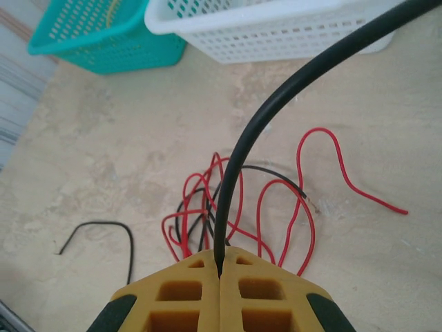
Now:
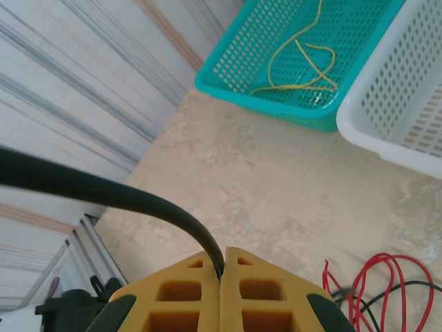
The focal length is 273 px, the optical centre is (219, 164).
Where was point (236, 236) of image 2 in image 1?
[105, 192]
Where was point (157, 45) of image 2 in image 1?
out of view
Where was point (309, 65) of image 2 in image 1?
hidden
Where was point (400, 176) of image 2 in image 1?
[234, 76]
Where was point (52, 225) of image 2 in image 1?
out of view
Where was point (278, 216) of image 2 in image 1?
[141, 155]
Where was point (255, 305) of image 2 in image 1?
on the gripper
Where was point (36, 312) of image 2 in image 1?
out of view
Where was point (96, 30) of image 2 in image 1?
out of view
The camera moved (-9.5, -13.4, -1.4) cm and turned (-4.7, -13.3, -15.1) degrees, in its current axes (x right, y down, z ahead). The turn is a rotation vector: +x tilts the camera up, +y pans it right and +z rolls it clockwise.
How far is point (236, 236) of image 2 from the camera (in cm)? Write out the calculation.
Same point in image 1: (105, 192)
Lens distortion: small
With the camera's turn undone = (105, 192) rotated by (4.7, 13.3, 15.1) degrees = (173, 148)
Parallax in y = 148 − 236 = -88 px
Pixels from centre = 148 − 164 = -16 px
Depth = (focal length × move down − pixels from centre × move ahead) ÷ parallax = (273 × (-13.4) − (-16) × (-1.4)) ÷ (-88) = (-3658.2 − 22.4) ÷ (-88) = -3680.6 ÷ (-88) = 41.8 cm
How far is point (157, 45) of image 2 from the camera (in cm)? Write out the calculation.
Same point in image 1: out of view, so can't triangulate
Depth by eye ≈ 63.1 cm
